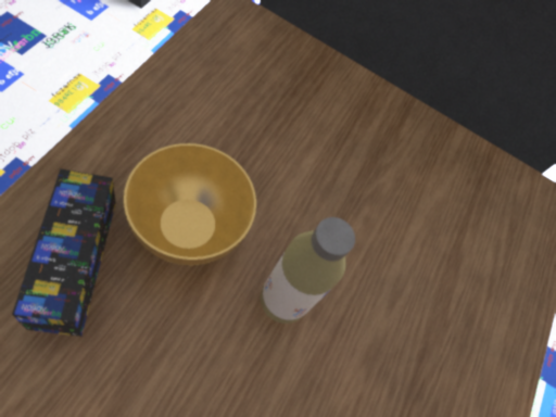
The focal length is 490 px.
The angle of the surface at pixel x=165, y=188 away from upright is 45 deg.
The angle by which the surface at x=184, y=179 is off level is 48 deg.
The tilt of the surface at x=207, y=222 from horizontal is 0 deg.
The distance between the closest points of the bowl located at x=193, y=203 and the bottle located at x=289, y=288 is 3.9 cm.
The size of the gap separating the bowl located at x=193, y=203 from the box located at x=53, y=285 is 1.4 cm.
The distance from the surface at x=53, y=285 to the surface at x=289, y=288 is 19.3 cm.
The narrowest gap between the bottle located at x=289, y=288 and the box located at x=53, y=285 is 15.7 cm.
